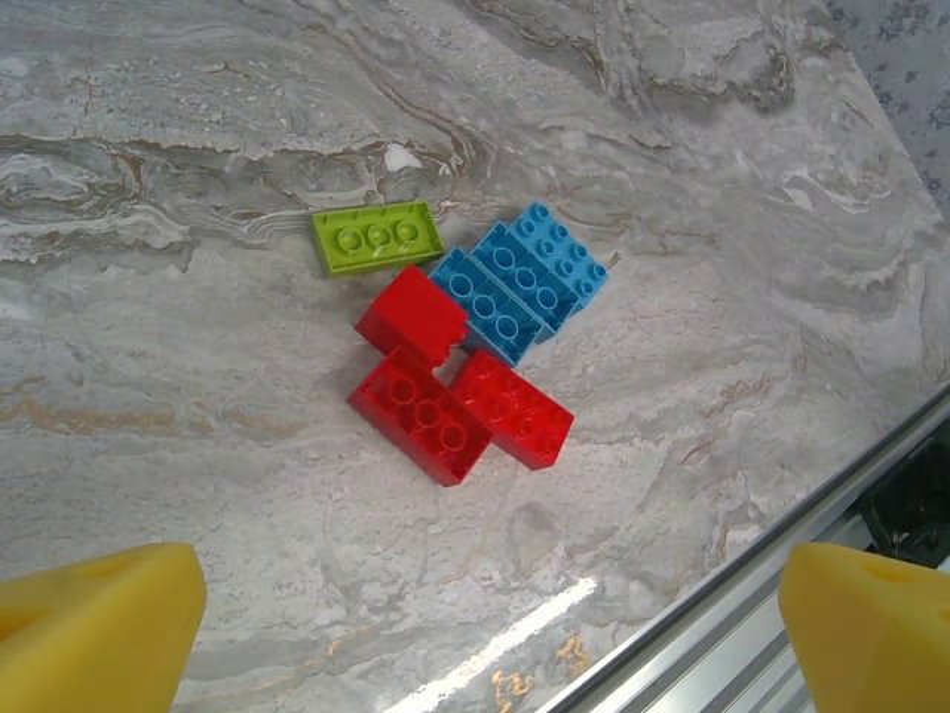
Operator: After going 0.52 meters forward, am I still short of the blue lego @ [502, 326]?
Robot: No.
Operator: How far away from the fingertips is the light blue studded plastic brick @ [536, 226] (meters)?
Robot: That's about 0.269 meters.
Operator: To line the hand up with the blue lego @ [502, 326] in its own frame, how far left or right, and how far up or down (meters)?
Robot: Go 0.007 meters right and 0.047 meters down.
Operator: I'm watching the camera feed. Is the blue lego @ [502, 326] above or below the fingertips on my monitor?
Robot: In the image, the blue lego @ [502, 326] is above the fingertips.
